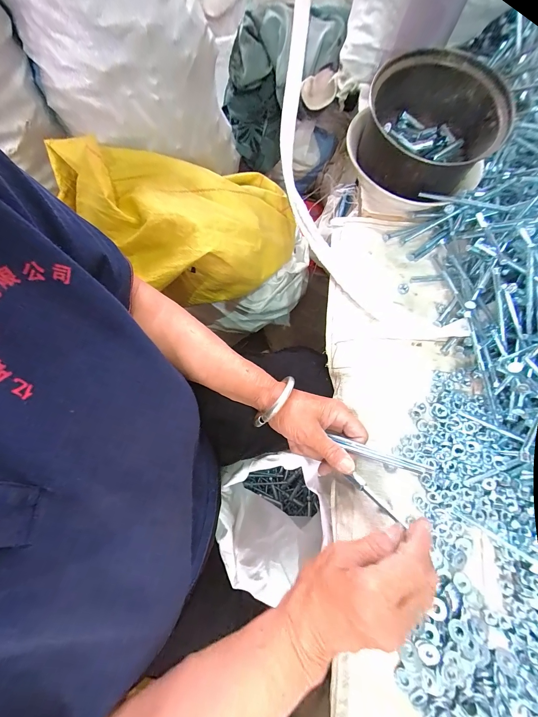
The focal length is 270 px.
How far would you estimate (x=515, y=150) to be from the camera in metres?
0.434

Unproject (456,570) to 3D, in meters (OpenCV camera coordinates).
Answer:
(0.205, 0.232, 0.300)

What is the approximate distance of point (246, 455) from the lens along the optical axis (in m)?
0.460

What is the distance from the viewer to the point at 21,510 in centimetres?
14.9

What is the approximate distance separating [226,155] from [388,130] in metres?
0.321

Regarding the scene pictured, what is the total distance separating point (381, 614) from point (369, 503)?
0.132 m

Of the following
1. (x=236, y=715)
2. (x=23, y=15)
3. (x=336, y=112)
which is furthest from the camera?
(x=336, y=112)

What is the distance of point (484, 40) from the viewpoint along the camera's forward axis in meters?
0.522

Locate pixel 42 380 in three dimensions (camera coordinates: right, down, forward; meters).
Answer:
(-0.144, 0.014, 0.175)

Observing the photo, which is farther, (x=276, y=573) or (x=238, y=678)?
(x=276, y=573)

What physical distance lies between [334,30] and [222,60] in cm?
30.8

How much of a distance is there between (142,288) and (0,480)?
0.748 feet

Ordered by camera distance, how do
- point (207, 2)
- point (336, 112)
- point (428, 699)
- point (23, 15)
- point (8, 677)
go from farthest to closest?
1. point (207, 2)
2. point (336, 112)
3. point (23, 15)
4. point (428, 699)
5. point (8, 677)

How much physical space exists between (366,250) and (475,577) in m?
0.419

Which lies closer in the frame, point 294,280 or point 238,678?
point 238,678

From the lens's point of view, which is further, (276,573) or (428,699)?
(276,573)

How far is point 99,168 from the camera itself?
14.06 inches

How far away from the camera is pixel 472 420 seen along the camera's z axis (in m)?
0.334

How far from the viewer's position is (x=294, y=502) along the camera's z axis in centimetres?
69.4

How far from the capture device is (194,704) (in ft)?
0.670

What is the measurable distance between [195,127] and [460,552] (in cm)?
69.0

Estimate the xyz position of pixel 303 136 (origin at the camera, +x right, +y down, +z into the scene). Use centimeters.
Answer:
(7.5, -48.7, 60.3)

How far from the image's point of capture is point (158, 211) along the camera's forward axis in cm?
37.9
